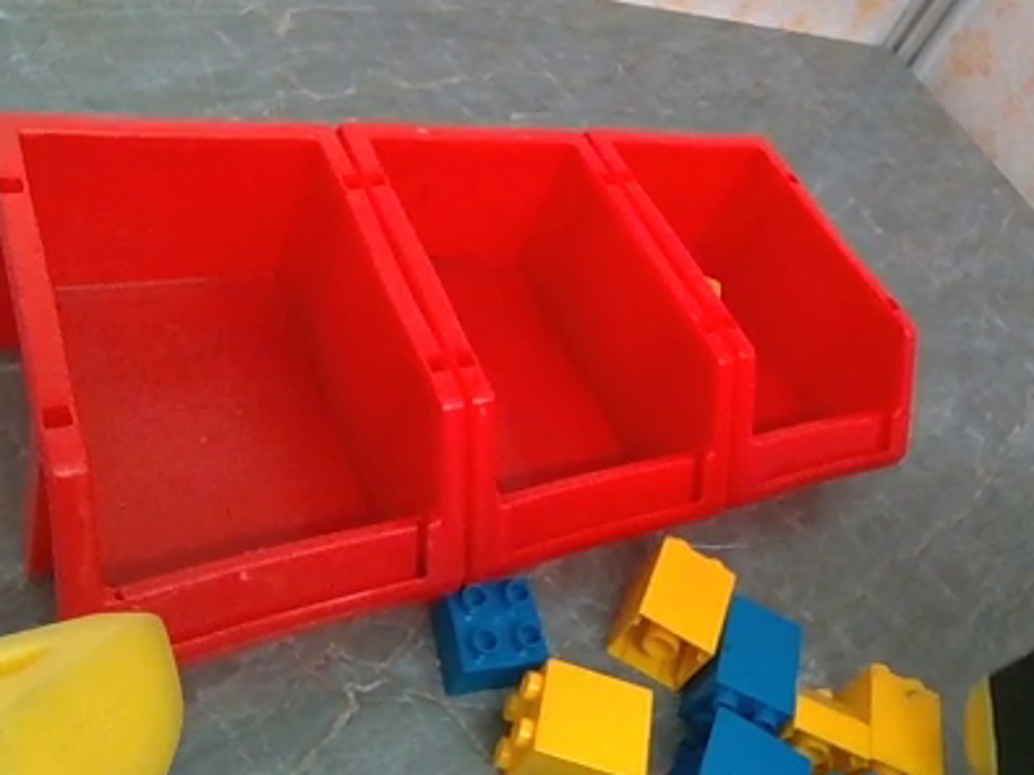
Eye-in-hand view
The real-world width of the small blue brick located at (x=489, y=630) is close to 35 mm.
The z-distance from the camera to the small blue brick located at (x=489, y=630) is 347 mm.
